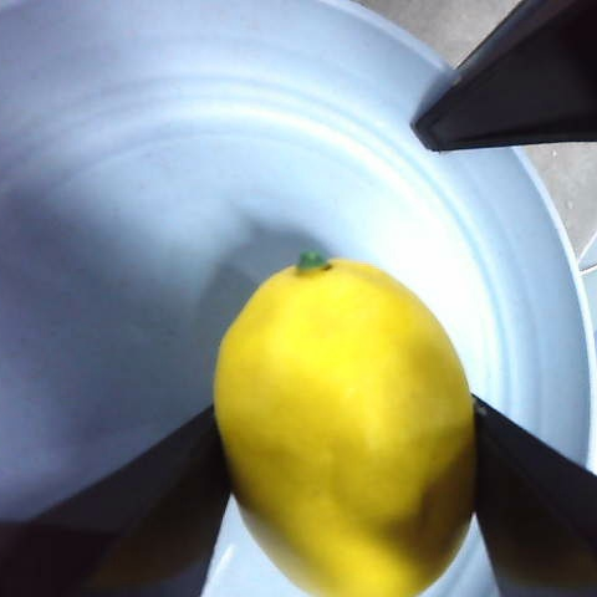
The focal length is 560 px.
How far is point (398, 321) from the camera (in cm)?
10.6
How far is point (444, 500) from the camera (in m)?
0.10
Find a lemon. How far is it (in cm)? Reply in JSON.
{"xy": [343, 403], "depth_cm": 9.7}
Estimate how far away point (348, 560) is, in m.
0.10
